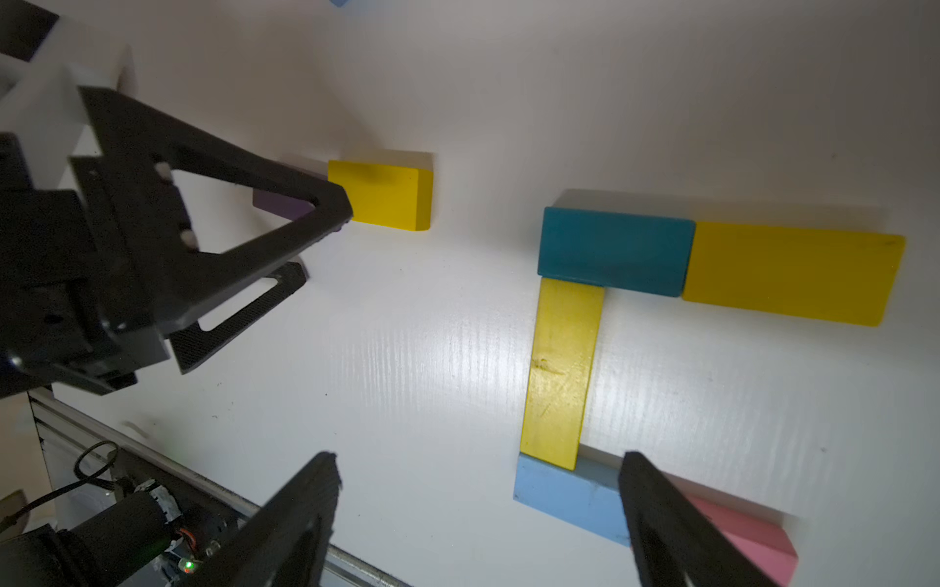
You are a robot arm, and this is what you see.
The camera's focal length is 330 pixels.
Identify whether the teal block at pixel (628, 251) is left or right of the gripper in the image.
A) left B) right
B
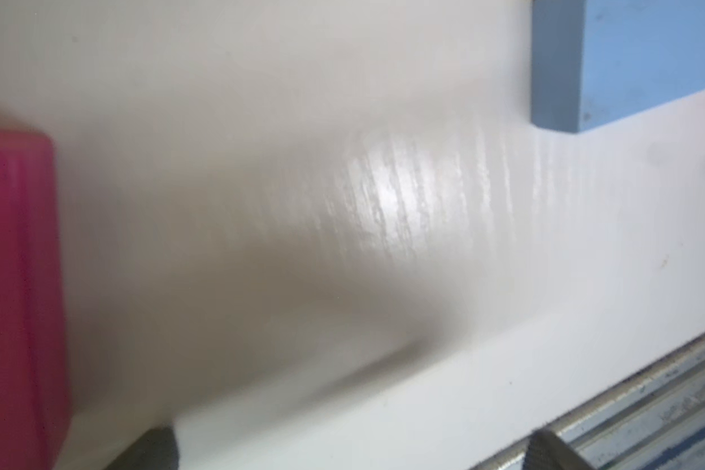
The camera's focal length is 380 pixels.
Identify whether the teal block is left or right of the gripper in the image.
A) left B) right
B
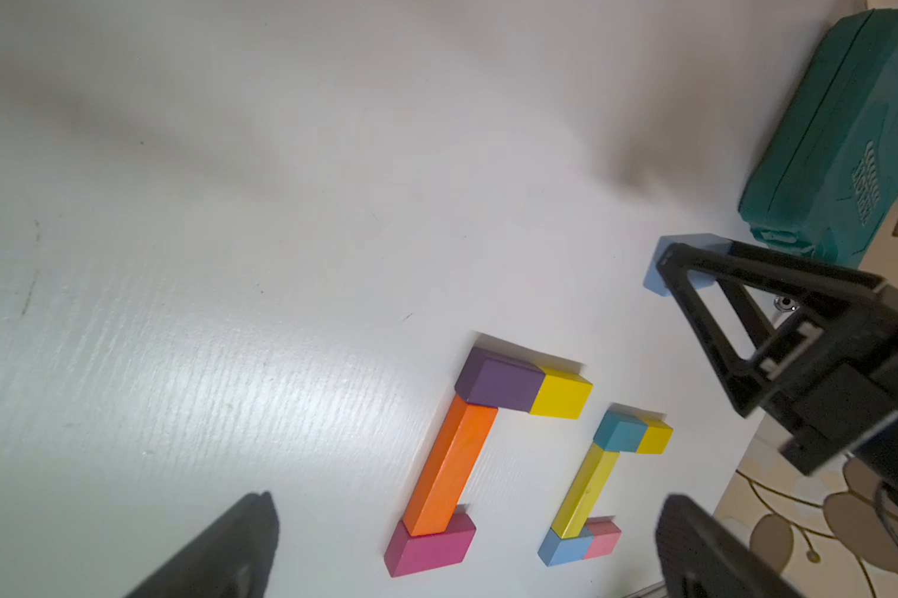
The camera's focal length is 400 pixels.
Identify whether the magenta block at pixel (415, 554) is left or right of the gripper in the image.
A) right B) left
B
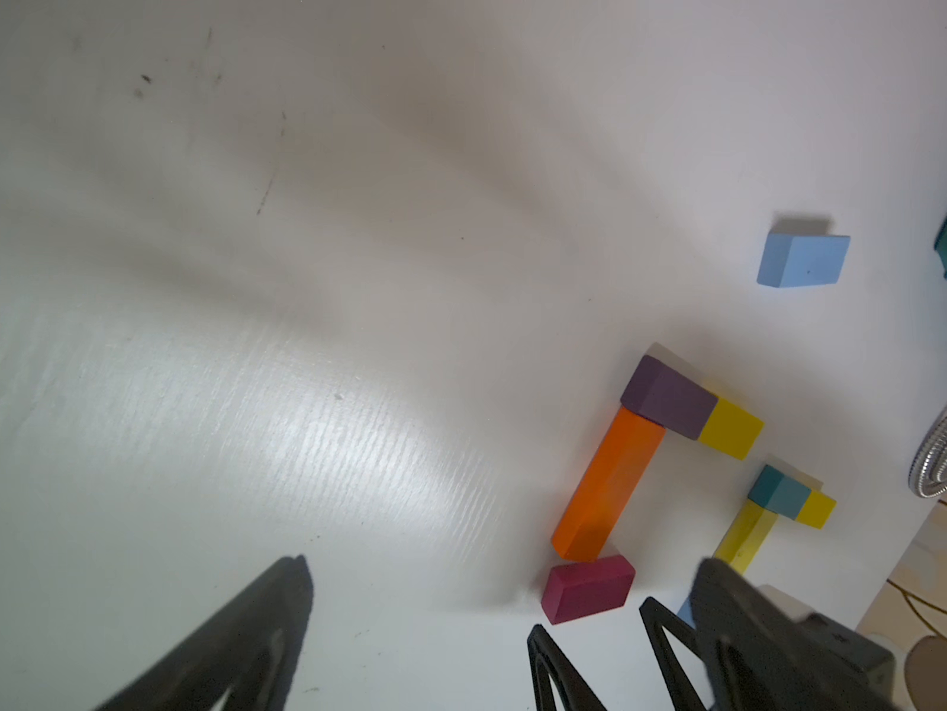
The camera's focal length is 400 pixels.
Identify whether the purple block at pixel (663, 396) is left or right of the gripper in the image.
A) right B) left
A
